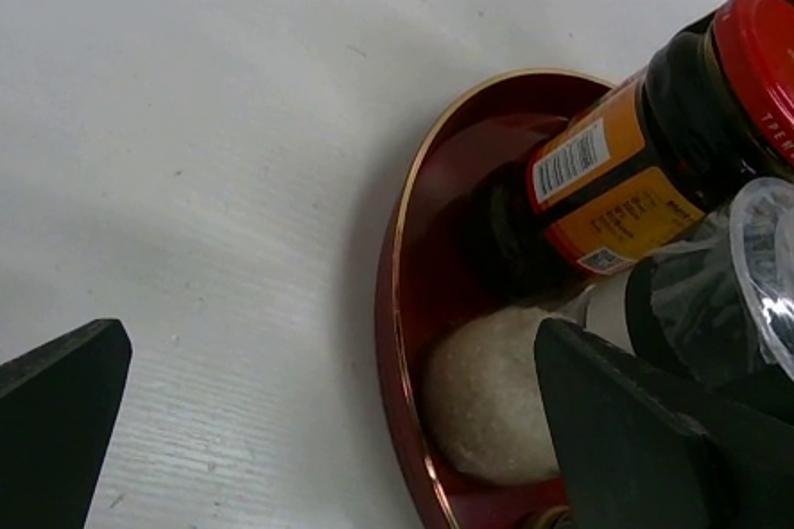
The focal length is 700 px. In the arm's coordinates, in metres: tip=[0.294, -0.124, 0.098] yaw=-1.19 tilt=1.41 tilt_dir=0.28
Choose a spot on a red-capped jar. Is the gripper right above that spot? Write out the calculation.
Red-capped jar: at (744, 99)
Going straight down, the gripper lands at: (188, 427)
Offset right in the image ≈ 0.105 m
Offset up in the image ≈ 0.076 m
Image right, in the arm's axes = (cos(yaw), sin(yaw)) = (cos(-1.19), sin(-1.19)) = (0.372, -0.928)
Image up, in the arm's axes = (-sin(yaw), cos(yaw)) = (0.928, 0.372)
Move = offset right · image right + offset up · image up = 0.105 · (0.372, -0.928) + 0.076 · (0.928, 0.372) = (0.110, -0.069) m
Goal = tip + move = (0.294, -0.124) + (0.110, -0.069) = (0.404, -0.193) m
Length of the move = √(0.110² + (-0.069)²) = 0.130 m
Lined up (within 0.02 m)? 0.130 ≥ 0.02, so no
